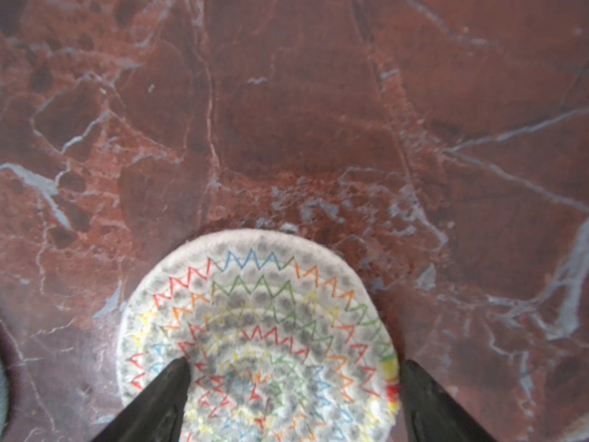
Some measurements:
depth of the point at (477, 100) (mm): 82
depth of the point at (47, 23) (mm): 84
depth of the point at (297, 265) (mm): 86
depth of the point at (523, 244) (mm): 88
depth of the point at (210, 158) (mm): 89
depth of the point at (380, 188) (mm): 88
